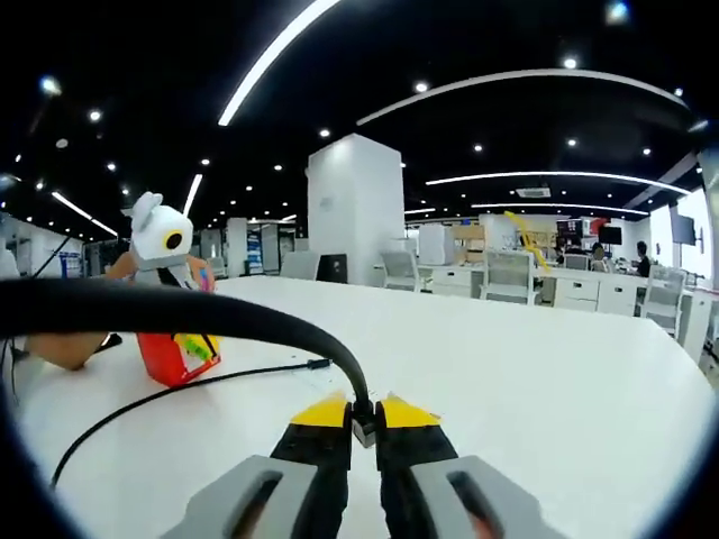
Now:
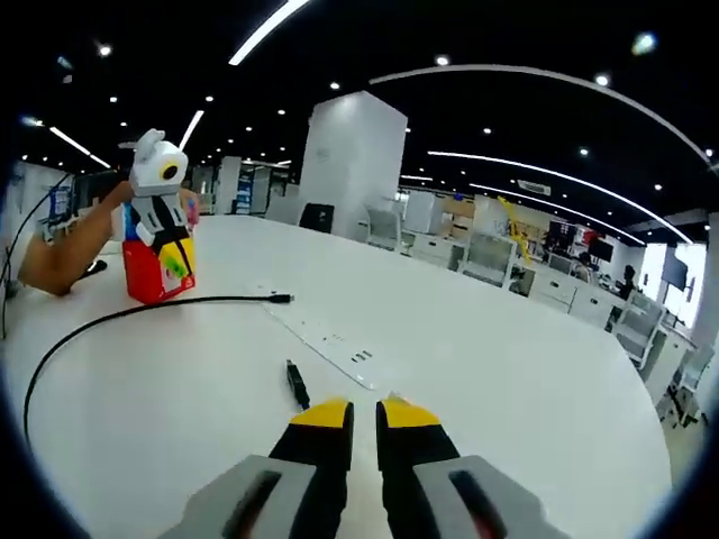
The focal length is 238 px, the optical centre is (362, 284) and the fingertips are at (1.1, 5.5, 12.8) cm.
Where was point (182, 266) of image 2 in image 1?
[203, 347]
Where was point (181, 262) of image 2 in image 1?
[201, 342]
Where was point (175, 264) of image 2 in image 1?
[195, 346]
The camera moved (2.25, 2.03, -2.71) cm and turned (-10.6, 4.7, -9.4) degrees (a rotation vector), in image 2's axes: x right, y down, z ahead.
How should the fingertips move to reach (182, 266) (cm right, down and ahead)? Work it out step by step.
In image 1: (203, 347)
Lens distortion: too large to triangulate
Estimated depth ≈ 22.6 cm
Right of the camera ≈ -21.7 cm
Down from the camera ≈ -2.2 cm
From the fingertips = (right, down, depth) − fingertips = (-21.7, -2.2, 22.6) − (1.1, 5.5, 12.8) = (-22.8, -7.7, 9.8) cm
Between the fingers? no
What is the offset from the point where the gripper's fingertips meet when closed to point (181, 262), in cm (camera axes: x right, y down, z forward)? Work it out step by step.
In image 1: (201, 342)
Lens distortion: too large to triangulate
Estimated depth ≈ 22.6 cm
Right of the camera ≈ -21.9 cm
Down from the camera ≈ -2.7 cm
From the fingertips = (right, down, depth) − fingertips = (-21.9, -2.7, 22.6) − (1.1, 5.5, 12.8) = (-23.0, -8.2, 9.8) cm
Between the fingers? no
